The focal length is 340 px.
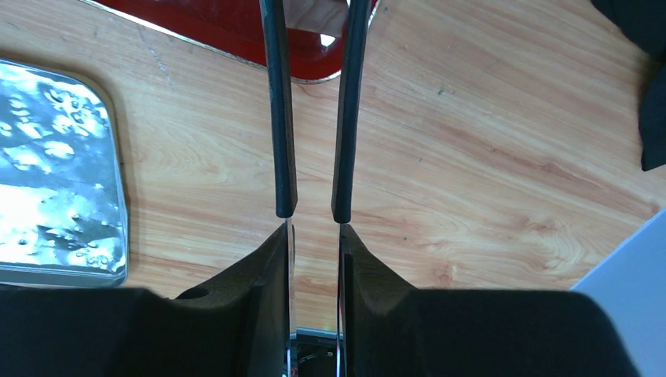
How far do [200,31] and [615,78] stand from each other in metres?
0.280

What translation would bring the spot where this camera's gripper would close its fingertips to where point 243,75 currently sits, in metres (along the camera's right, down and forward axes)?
(-0.048, -0.090, 0.062)

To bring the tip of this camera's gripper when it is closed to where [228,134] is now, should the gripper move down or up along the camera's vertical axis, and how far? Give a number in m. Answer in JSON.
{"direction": "up", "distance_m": 0.055}

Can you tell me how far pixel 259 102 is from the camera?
22.2 centimetres

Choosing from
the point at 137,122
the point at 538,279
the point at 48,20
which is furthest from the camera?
the point at 538,279

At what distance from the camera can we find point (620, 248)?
1.138 ft

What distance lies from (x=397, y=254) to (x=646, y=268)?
0.960 ft

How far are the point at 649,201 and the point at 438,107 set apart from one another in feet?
0.800

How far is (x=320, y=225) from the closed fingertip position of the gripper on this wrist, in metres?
0.140

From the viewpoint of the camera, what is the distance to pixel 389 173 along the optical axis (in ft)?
0.870

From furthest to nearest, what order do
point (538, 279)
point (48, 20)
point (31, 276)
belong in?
point (538, 279) → point (31, 276) → point (48, 20)

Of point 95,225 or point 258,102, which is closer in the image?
point 258,102

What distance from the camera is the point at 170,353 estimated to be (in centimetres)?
4.0

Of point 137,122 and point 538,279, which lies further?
point 538,279

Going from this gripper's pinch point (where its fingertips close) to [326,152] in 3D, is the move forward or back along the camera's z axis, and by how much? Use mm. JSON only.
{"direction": "forward", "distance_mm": 100}

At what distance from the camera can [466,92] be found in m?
0.232

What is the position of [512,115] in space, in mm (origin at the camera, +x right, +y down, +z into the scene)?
(134, -52, 247)

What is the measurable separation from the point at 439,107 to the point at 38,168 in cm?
28.2

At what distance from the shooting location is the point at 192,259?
0.296 meters

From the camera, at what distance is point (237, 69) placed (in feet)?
0.686

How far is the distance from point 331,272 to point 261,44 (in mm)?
213

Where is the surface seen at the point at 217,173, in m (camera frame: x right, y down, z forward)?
(-0.084, -0.009, 0.250)

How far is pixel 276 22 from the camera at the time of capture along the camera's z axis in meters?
0.102

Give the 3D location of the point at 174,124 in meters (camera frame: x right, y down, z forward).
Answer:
(-0.104, -0.042, 0.225)

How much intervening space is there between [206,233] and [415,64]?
20.7 centimetres

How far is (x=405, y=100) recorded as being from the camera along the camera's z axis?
0.232 metres

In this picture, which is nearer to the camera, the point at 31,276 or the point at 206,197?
the point at 206,197
